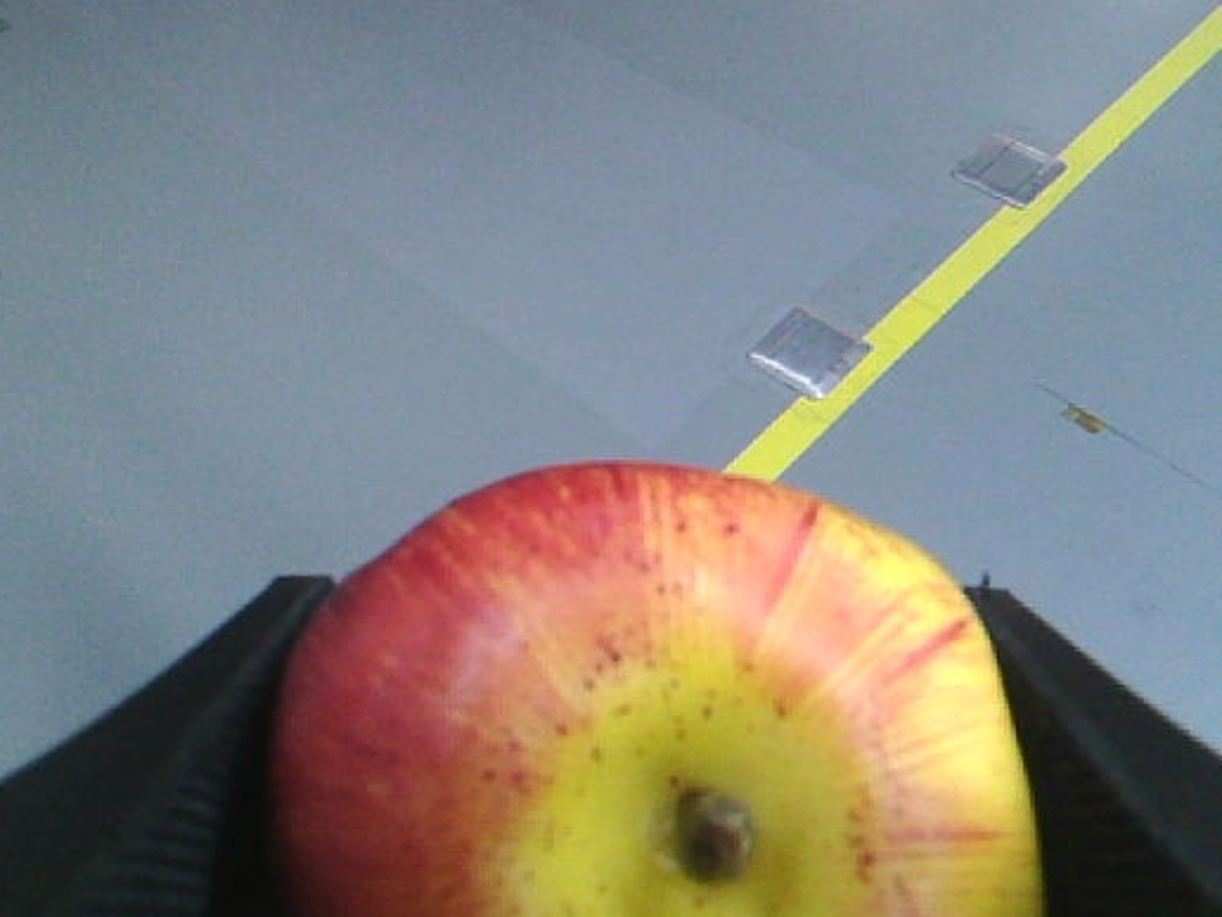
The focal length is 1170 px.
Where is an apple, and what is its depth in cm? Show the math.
Pixel: (642, 721)
Opposite edges: (275, 721), (1010, 721)
Apparent span = 1010 - 275 = 735 px
True span ≈ 6.2 cm
Depth = focal length × true span / apparent span = 1170 × 6.2 / 735 = 9.9 cm
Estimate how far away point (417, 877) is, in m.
0.091
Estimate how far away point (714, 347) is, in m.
1.489
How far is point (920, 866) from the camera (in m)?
0.092
